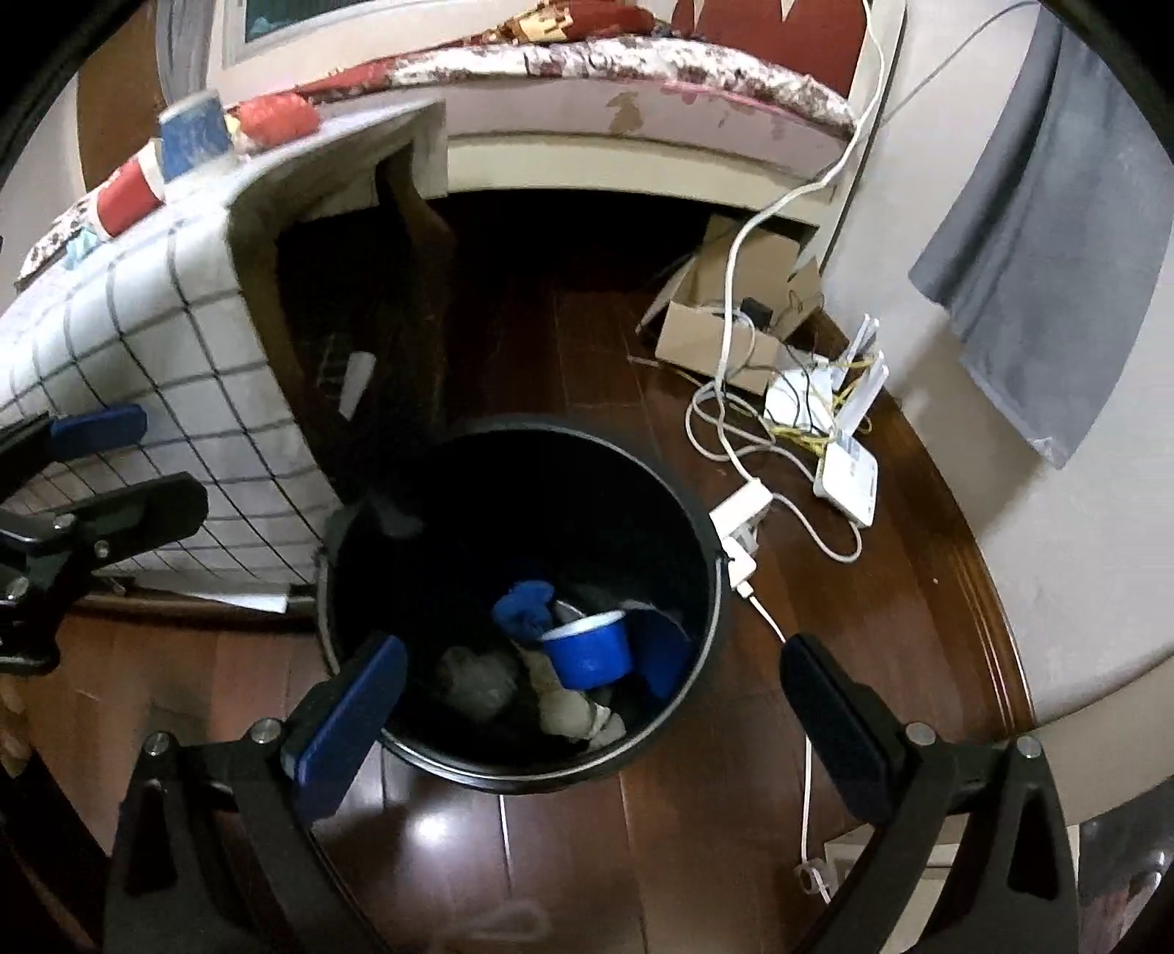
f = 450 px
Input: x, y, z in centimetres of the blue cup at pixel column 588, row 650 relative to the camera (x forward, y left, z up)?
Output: [37.0, 0.2, -12.3]
